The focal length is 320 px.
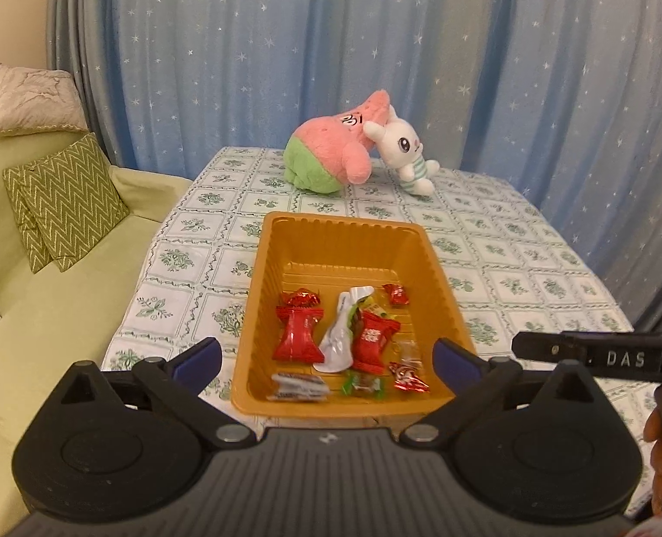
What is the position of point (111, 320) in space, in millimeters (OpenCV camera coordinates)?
(-587, 143, 714)

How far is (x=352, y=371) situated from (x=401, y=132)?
0.463m

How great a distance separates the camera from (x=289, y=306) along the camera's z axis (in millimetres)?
366

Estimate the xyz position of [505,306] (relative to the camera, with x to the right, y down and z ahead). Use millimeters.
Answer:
(255, 57, 423)

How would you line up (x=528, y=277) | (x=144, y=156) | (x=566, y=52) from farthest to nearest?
(x=144, y=156) → (x=566, y=52) → (x=528, y=277)

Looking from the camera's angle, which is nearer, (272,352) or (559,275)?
(272,352)

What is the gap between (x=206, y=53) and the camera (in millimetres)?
796

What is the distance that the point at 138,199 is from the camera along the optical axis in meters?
1.030

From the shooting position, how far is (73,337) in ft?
2.103

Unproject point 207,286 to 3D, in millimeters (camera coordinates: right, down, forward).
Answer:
(-157, 24, 390)

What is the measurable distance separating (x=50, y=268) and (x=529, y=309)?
1304mm

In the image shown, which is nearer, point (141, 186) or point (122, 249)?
point (122, 249)

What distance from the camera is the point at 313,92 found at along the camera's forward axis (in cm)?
89.3

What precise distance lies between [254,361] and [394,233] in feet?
0.861

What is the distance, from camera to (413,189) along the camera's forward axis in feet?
2.068

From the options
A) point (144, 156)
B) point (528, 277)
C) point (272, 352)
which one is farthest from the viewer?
point (144, 156)

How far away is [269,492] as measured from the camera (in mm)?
45

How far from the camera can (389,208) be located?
59.1cm

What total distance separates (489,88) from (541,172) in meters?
0.324

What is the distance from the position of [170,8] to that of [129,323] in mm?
1058

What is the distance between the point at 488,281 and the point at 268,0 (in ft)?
2.969

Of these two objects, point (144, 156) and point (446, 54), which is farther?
point (144, 156)

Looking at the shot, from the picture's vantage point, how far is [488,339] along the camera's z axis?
0.374 m
